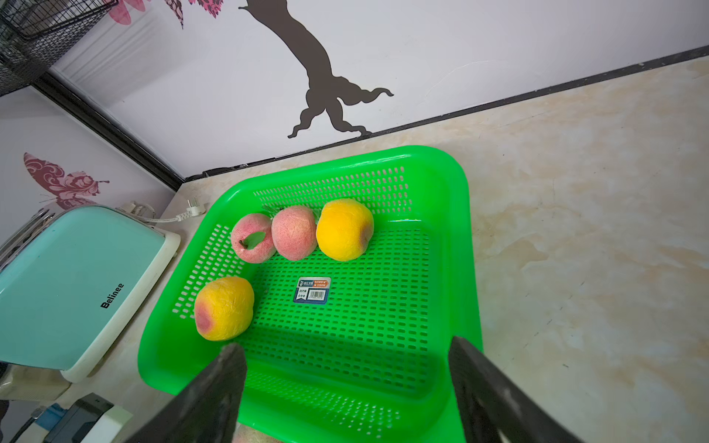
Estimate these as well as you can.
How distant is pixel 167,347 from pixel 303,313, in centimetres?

Approximately 16.9 cm.

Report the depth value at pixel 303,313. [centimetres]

Its depth is about 33.8 cm.

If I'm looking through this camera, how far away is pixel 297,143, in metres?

It's roughly 0.593 m from the lens.

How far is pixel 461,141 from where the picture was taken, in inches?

That's 15.3 in.

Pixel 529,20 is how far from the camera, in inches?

Close to 13.6 in.

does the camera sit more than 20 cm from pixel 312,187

yes

